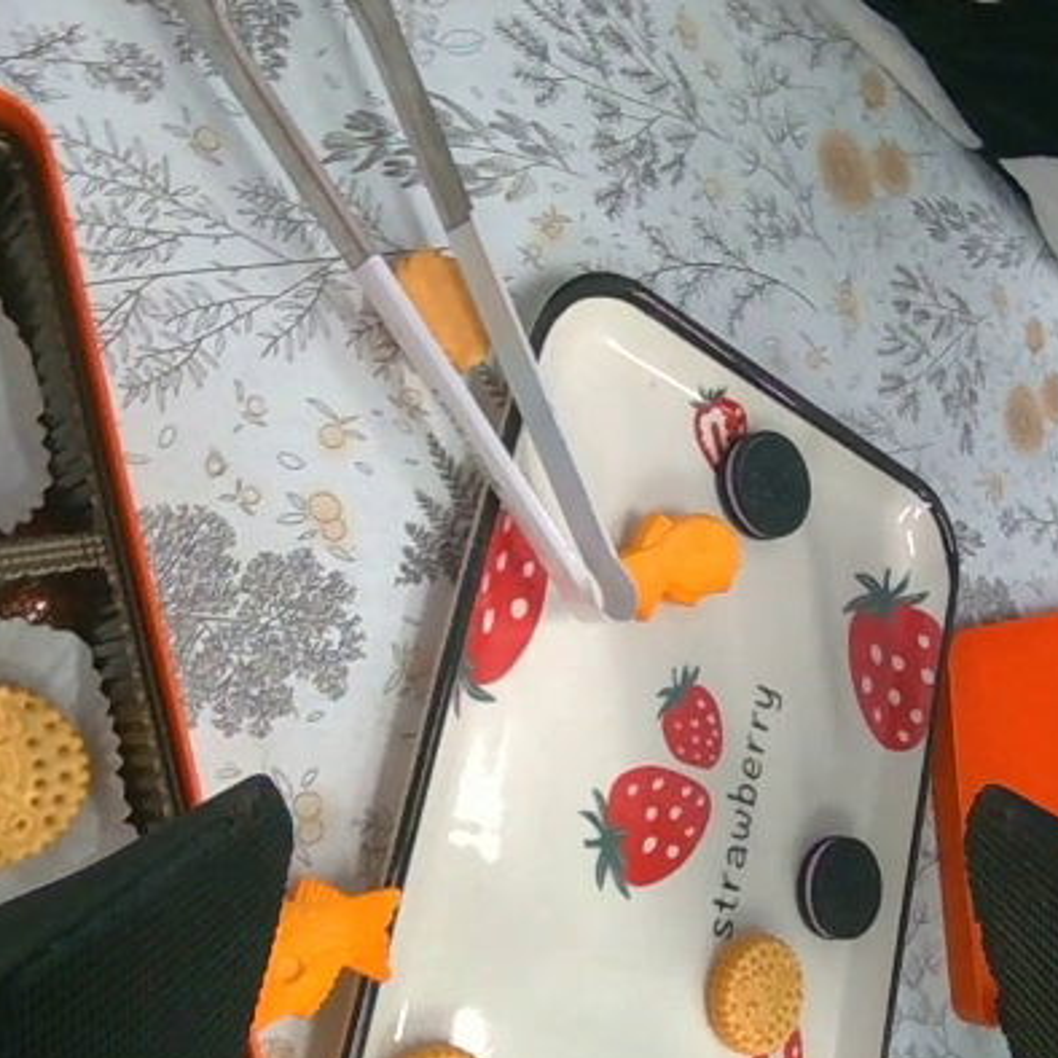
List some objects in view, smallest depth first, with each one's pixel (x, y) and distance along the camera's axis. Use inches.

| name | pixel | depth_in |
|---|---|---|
| metal tongs | [575, 549] | 16.6 |
| orange fish-shaped cracker | [688, 559] | 17.7 |
| round yellow biscuit | [755, 984] | 18.5 |
| black sandwich cookie | [763, 482] | 19.4 |
| black sandwich cookie | [839, 879] | 20.0 |

